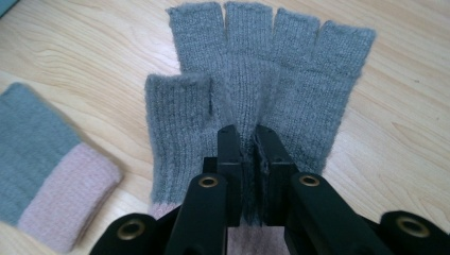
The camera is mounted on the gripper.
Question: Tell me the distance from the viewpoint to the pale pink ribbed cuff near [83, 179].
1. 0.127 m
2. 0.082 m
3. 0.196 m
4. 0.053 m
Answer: 3

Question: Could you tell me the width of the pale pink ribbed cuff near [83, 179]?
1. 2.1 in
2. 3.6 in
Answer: 1

